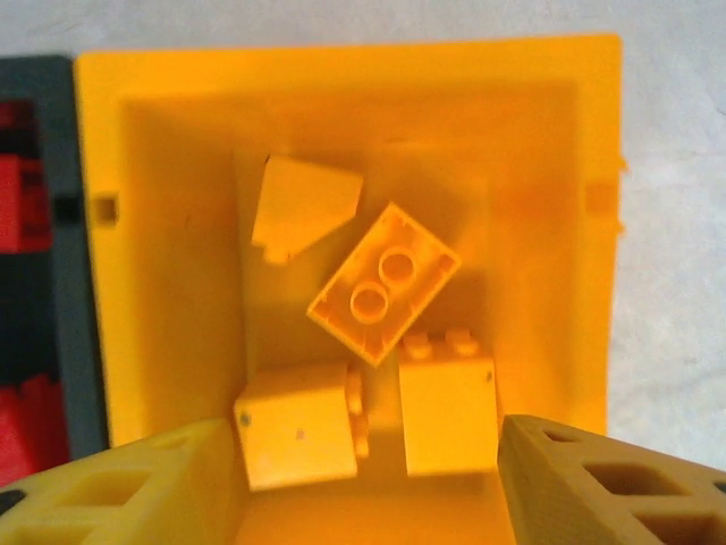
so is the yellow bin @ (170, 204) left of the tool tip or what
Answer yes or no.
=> yes
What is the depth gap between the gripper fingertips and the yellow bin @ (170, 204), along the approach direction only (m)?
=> around 0.050 m
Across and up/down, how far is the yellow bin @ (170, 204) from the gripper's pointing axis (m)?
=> left: 0.053 m / up: 0.036 m
